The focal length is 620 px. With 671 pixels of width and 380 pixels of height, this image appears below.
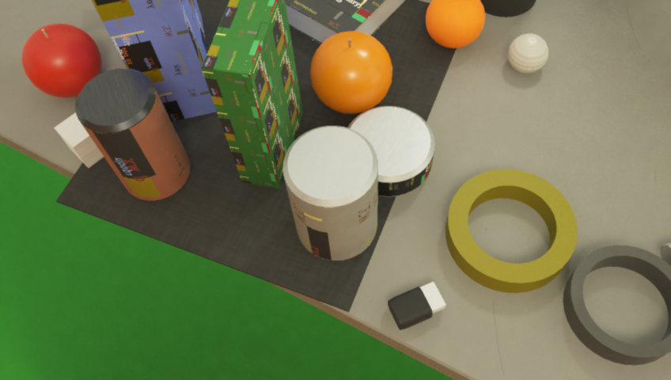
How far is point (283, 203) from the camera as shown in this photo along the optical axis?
1.938 feet

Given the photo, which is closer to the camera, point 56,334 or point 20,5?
point 20,5

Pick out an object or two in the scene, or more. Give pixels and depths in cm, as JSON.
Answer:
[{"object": "plug", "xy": [415, 305], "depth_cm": 51.9}, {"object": "can", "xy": [397, 147], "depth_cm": 57.3}]

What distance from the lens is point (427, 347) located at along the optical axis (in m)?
0.520

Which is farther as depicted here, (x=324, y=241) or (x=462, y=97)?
(x=462, y=97)

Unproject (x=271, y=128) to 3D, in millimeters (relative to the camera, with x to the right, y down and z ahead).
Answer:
(-54, -52, 534)

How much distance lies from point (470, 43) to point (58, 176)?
137.2 cm

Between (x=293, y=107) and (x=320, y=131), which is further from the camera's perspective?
(x=293, y=107)

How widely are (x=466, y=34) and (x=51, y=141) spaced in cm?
44.0

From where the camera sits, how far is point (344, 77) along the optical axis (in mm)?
579

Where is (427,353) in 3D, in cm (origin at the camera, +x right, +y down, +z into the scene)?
(7.6, 13.5, 51.7)

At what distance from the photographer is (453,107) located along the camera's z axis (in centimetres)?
63.9

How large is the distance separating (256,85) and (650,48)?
44.3 cm

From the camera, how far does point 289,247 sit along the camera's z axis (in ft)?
1.864

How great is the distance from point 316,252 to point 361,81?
0.537 ft

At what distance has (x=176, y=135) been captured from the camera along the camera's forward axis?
57.1 centimetres

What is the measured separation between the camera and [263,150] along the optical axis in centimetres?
54.1

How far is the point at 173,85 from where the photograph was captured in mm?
600
